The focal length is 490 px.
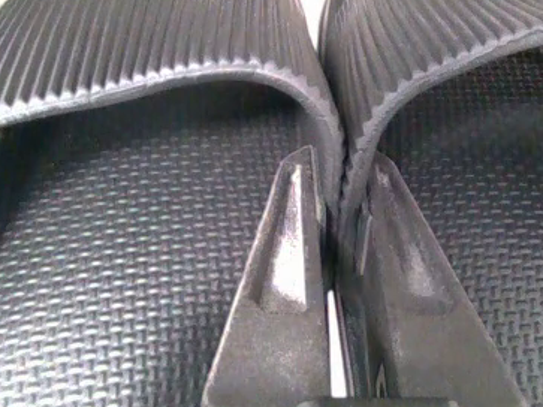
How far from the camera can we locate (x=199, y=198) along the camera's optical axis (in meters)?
0.158

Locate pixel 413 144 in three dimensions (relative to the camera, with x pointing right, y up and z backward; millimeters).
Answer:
(47, 20, -159)

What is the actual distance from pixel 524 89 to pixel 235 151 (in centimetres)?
10.4

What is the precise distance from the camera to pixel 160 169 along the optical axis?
0.542 ft

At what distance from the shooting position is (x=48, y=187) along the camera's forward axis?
16.4cm

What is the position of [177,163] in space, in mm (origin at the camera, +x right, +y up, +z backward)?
(-31, 13, -165)

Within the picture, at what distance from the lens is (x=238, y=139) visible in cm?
16.5

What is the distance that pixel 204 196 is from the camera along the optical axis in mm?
159

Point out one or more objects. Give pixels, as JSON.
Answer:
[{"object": "slippers", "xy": [124, 56]}]

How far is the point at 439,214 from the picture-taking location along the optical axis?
15.2 centimetres

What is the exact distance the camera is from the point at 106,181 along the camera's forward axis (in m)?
0.165

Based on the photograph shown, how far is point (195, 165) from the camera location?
0.164 meters
